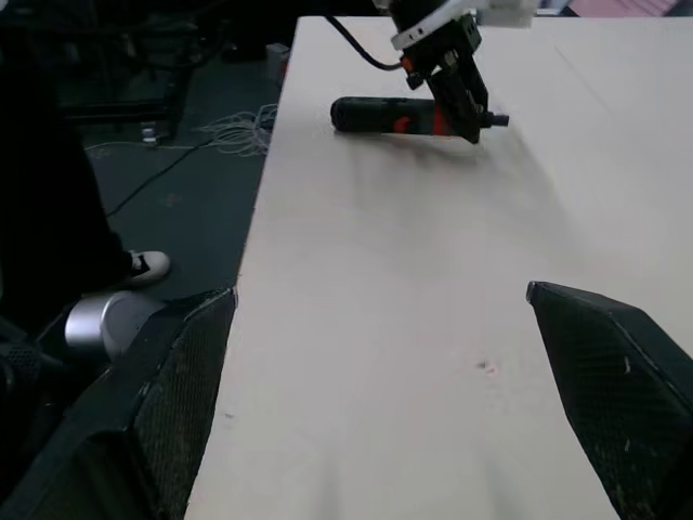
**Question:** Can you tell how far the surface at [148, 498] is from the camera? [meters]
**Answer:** Approximately 0.060 m.

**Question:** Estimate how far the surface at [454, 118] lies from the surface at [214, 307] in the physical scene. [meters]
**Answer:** Approximately 0.354 m.

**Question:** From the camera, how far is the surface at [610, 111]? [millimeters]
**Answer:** Approximately 473 mm.

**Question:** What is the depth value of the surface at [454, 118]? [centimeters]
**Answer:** Approximately 38.5 cm.

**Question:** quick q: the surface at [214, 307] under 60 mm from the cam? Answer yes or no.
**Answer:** No.

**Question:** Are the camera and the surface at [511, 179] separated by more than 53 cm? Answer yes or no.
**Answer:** No.

